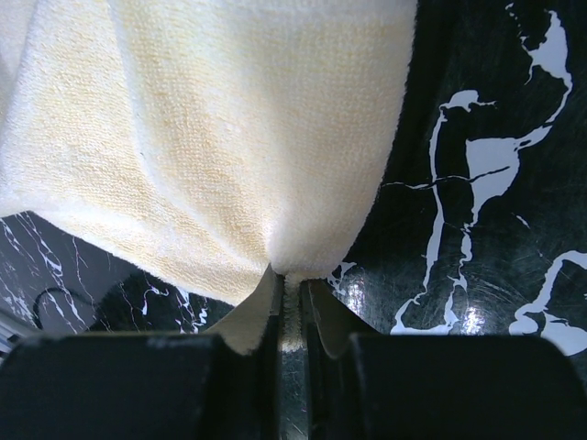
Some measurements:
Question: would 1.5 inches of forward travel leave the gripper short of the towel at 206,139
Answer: No.

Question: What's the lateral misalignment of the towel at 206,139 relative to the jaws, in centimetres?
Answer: 3.0 centimetres to the left.

